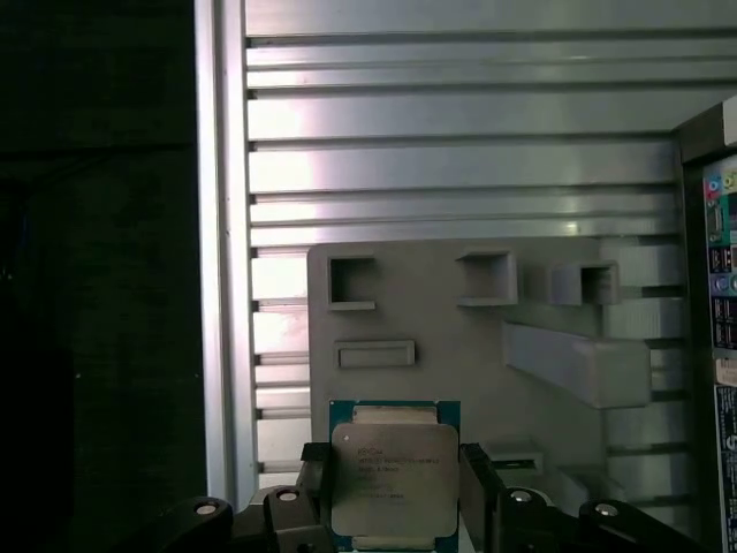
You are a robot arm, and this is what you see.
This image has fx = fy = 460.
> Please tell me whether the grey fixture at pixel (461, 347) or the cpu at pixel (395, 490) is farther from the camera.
The grey fixture
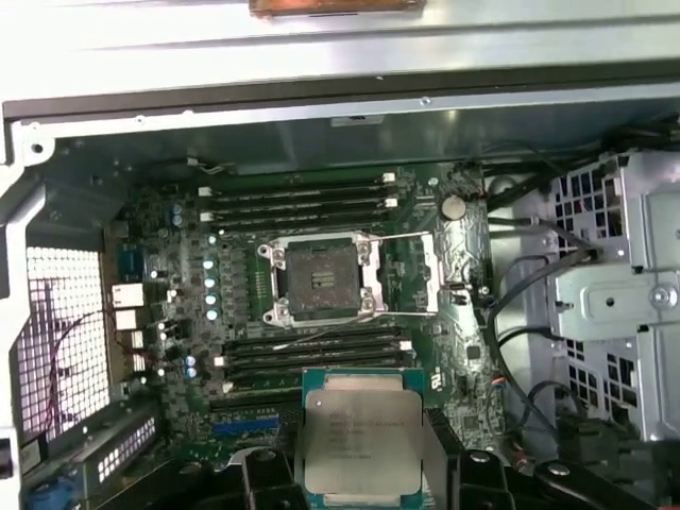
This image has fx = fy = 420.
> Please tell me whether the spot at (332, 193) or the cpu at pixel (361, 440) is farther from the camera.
The spot at (332, 193)
